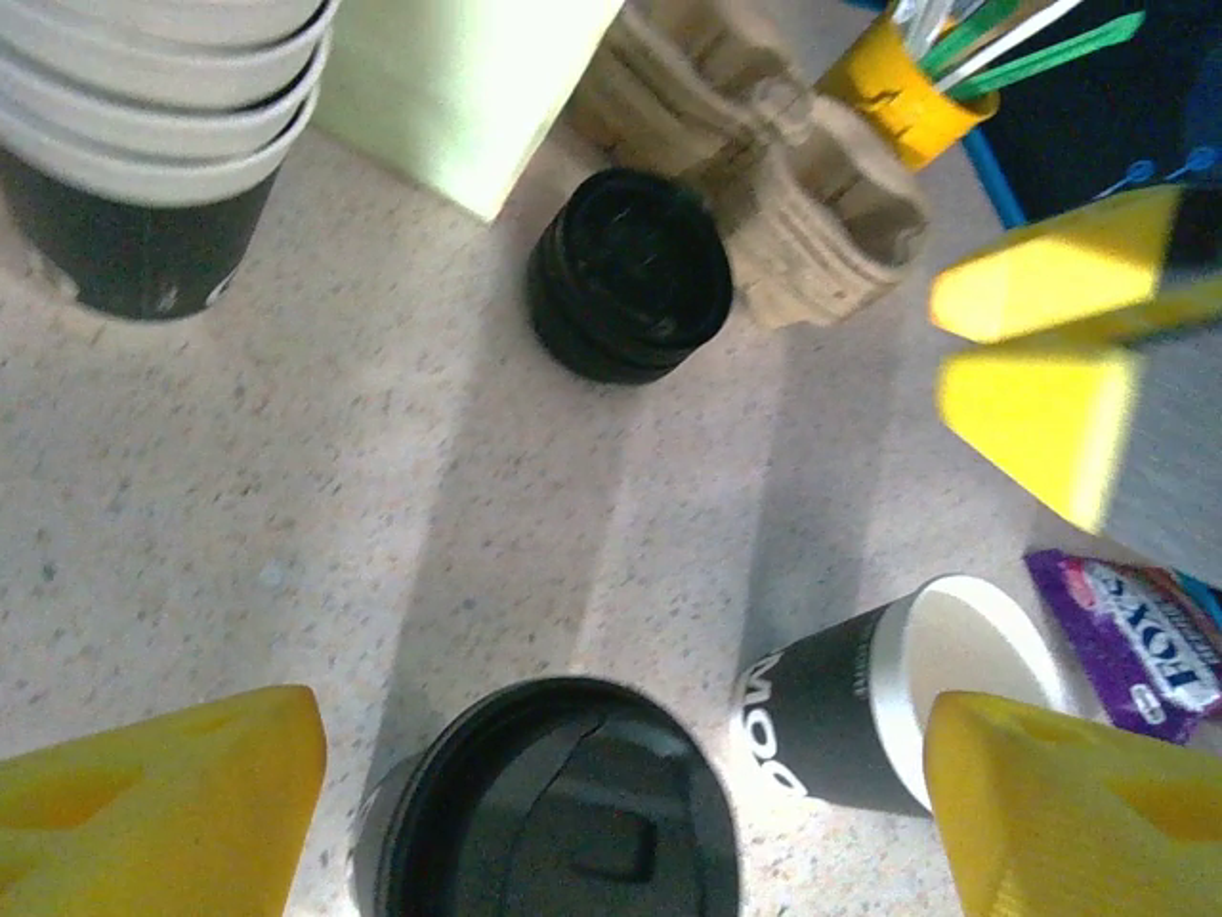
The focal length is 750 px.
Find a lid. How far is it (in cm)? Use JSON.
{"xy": [566, 801], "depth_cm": 15.8}
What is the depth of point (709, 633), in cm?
34.3
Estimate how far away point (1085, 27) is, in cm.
64.8
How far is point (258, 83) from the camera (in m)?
0.174
